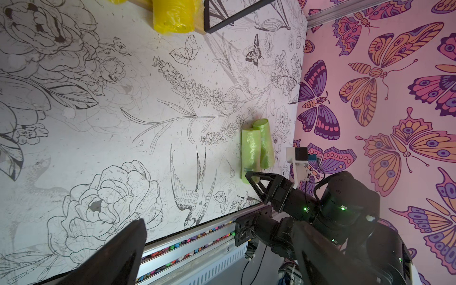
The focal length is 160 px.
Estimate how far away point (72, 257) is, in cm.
19.8
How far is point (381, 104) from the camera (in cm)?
55.6
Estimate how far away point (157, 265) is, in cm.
28.0
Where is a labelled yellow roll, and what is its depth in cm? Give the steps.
Position in the image: (260, 125)
Opposite edges: (259, 119), (269, 167)
Span in pixels = √((269 - 259)² + (167 - 119)²) = 49 px
Real span ≈ 13.8 cm
Depth = focal length · real span / span in pixels = 160 · 13.8 / 49 = 45.1 cm
